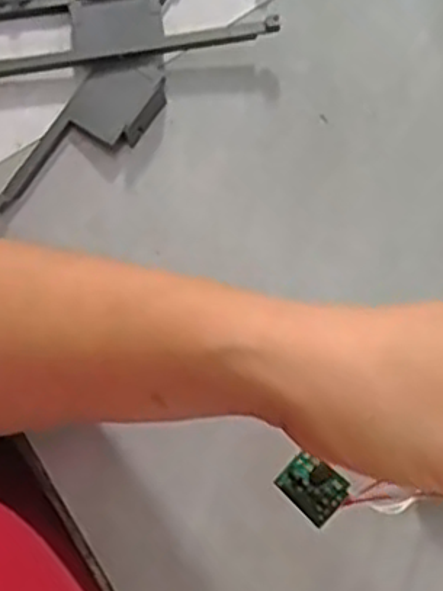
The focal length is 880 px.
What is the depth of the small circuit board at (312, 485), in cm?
30.9
